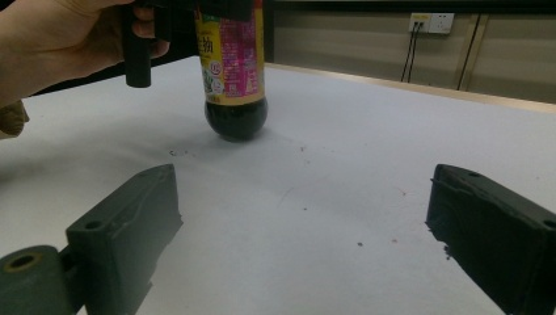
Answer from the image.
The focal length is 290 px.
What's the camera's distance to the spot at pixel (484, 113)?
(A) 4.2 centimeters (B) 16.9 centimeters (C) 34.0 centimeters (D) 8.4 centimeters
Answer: C
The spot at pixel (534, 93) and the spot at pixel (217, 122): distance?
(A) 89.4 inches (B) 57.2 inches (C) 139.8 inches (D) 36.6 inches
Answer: B
